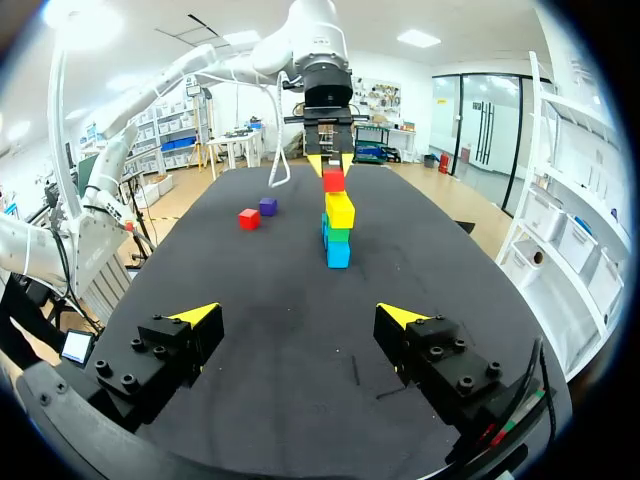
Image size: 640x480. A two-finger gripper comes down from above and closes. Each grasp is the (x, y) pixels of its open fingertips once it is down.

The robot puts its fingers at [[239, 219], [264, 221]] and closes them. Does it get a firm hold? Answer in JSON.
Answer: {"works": true}

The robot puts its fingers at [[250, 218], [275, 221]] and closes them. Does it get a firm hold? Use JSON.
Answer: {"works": false, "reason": "finger_hits_object"}

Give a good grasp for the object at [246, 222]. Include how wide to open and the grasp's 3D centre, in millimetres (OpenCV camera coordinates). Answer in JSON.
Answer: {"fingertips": [[236, 220], [260, 228]], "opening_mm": 66, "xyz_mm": [-116, -17, 409]}

